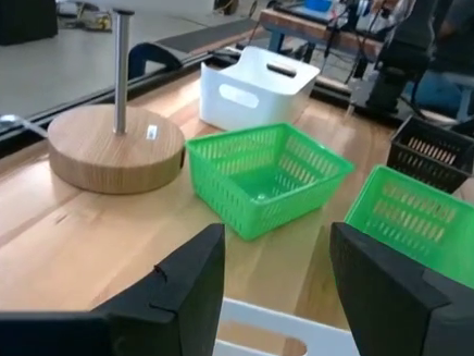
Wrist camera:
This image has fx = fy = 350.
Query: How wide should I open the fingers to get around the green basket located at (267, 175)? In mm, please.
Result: approx. 169 mm
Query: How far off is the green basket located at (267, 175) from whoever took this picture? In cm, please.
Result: approx. 44.1 cm
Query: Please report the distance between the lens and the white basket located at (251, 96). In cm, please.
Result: approx. 47.4 cm
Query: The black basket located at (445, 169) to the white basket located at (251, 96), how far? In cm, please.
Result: approx. 27.2 cm
